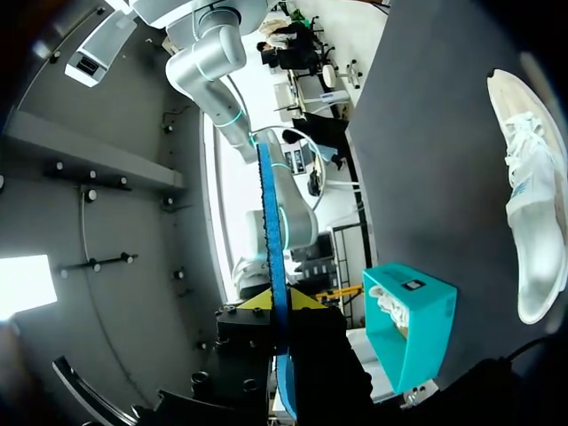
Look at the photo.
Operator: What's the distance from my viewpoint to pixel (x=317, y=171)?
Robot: ~2.7 m
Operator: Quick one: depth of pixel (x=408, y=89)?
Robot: ~0.3 m
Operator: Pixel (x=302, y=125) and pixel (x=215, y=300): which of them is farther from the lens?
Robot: Pixel (x=215, y=300)
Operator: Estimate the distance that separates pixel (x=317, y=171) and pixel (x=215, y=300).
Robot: ~2.7 m
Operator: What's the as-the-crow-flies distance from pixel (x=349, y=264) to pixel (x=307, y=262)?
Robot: ~0.8 m
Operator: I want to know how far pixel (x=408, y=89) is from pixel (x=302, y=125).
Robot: ~1.7 m
